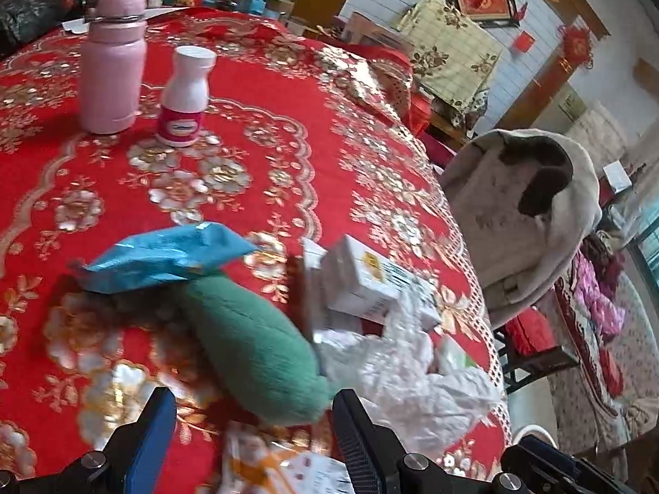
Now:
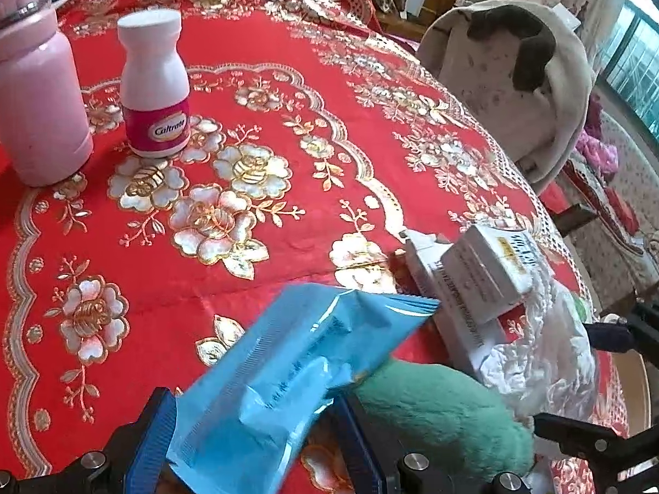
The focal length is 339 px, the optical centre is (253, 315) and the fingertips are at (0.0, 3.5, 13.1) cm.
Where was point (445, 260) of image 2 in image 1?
[322, 262]
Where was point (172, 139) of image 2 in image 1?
[180, 135]
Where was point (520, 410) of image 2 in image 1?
[330, 369]
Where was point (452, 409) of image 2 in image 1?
[253, 318]
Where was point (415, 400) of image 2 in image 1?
[228, 300]
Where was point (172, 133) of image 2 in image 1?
[182, 132]
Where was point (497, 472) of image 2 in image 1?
[278, 392]
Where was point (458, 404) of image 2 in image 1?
[259, 317]
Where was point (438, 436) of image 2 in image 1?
[233, 332]
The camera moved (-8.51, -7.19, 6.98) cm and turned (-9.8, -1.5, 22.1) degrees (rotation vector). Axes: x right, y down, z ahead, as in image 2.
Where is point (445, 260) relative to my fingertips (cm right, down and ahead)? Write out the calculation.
Same point in image 1: (322, 262)
Lens distortion: too large to triangulate
Depth by eye ≈ 18.0 cm
Right of the camera ≈ 11.6 cm
Down from the camera ≈ -3.4 cm
From the fingertips = (right, down, depth) − fingertips = (11.6, -3.4, 18.0) − (0.0, 3.5, 13.1) = (11.6, -6.9, 4.9) cm
Would closing now pinch that exact spot? no
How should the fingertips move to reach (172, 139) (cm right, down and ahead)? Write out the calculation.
Same point in image 1: (180, 135)
Lens distortion: too large to triangulate
Depth by eye ≈ 21.7 cm
Right of the camera ≈ -5.9 cm
Down from the camera ≈ -12.8 cm
From the fingertips = (right, down, depth) − fingertips = (-5.9, -12.8, 21.7) − (0.0, 3.5, 13.1) = (-5.9, -16.3, 8.6) cm
Would closing now pinch that exact spot? no
